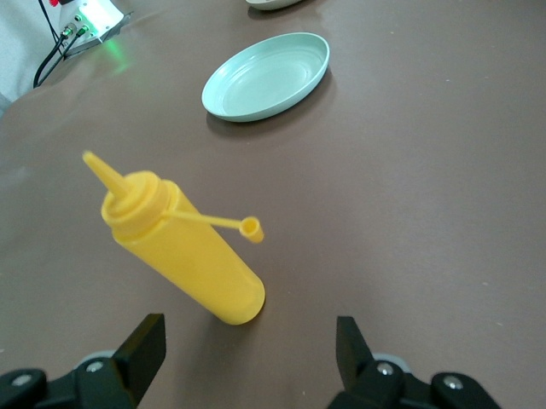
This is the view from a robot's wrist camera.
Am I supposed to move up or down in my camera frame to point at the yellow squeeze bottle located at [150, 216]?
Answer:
up
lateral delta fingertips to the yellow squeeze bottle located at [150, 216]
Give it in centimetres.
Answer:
5.5 left
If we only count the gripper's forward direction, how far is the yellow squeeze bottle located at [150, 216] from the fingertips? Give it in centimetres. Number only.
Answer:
1.7
